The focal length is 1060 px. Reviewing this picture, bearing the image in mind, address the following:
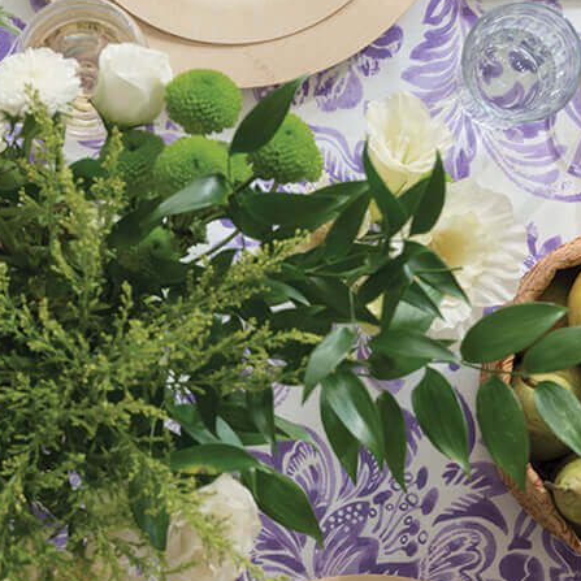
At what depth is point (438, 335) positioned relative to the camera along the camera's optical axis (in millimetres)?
696

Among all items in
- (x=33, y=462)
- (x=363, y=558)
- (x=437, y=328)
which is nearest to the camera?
(x=33, y=462)

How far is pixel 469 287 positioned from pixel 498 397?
0.08 meters

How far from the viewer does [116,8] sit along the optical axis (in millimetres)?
879

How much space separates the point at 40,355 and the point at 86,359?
6 cm

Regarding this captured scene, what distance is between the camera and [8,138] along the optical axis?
65 cm

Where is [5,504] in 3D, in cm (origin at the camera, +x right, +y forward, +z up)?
(-14, 52, -11)

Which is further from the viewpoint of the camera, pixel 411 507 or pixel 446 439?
pixel 411 507

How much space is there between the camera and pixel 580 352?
25.7 inches

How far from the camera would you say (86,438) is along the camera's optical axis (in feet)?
1.99

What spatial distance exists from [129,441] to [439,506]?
457mm

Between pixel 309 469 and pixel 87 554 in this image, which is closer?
pixel 87 554

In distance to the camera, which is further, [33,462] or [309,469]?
[309,469]

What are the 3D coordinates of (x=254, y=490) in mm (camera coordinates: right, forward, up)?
(-23, 666, -127)

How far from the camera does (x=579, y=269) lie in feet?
2.87

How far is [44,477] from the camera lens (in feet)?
1.85

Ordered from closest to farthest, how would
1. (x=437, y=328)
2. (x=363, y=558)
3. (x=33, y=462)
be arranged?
(x=33, y=462)
(x=437, y=328)
(x=363, y=558)

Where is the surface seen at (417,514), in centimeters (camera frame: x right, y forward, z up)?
(11, 94, -20)

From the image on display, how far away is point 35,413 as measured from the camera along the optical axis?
0.57 metres

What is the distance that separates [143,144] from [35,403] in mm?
177

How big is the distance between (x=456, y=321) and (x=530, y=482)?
7.5 inches

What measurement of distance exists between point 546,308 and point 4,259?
1.07 ft

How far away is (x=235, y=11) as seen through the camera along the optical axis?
0.97 metres
